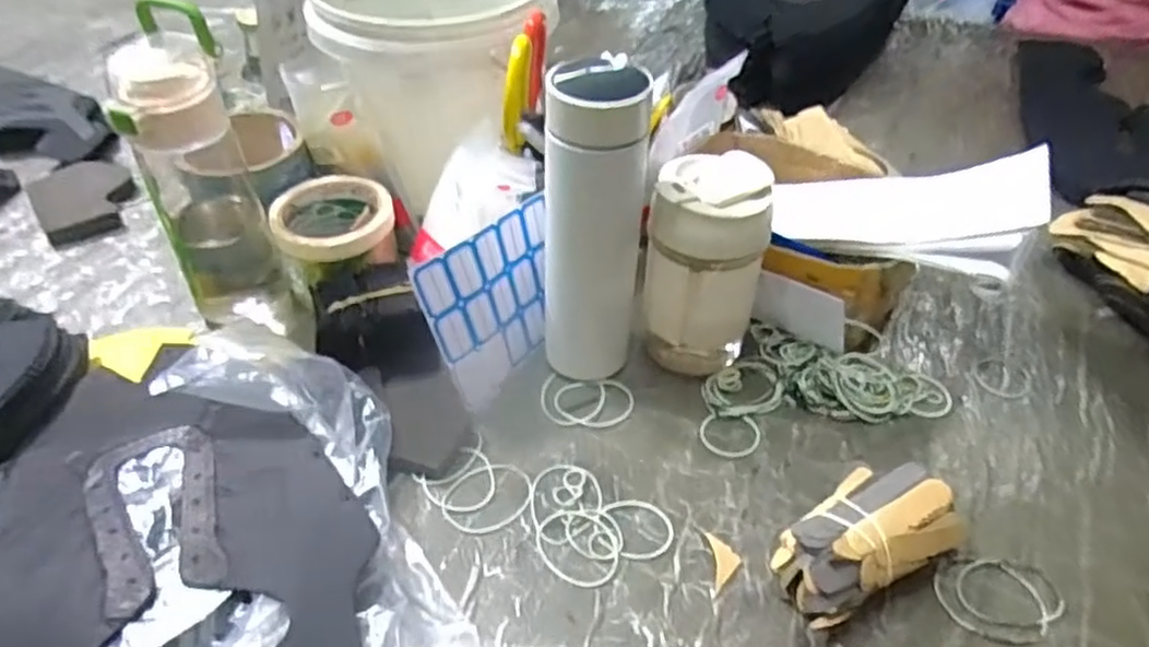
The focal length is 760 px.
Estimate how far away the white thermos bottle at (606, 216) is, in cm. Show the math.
Endpoints: (598, 56), (598, 379)
Physical size ≈ 21.9 cm
Size in the image = 379 − 56 = 323 px
Depth = focal length × physical size / size in the image = 760 × 21.9 / 323 = 51.5 cm
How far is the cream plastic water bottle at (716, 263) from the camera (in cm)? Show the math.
Endpoints: (714, 154), (699, 376)
Physical size ≈ 16.0 cm
Size in the image = √((714 − 699)² + (376 − 154)²) = 223 px
Depth = focal length × physical size / size in the image = 760 × 16.0 / 223 = 54.5 cm
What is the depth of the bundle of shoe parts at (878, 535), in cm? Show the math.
Endpoints: (783, 593), (949, 485)
Physical size ≈ 11.8 cm
Size in the image = √((949 − 783)² + (593 − 485)²) = 198 px
Depth = focal length × physical size / size in the image = 760 × 11.8 / 198 = 45.3 cm
